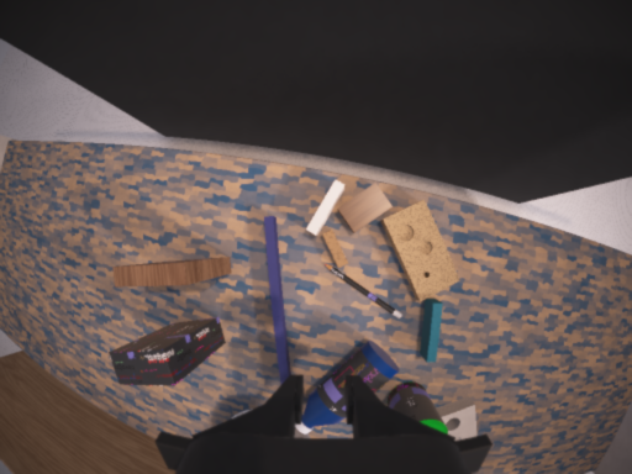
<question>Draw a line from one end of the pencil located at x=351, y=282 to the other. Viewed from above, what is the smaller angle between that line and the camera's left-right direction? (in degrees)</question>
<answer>35</answer>
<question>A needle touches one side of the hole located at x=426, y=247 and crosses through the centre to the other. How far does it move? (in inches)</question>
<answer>0.7</answer>
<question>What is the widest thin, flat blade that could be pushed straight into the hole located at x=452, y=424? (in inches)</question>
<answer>1.1</answer>
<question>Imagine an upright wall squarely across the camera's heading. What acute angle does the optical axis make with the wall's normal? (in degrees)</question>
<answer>85</answer>
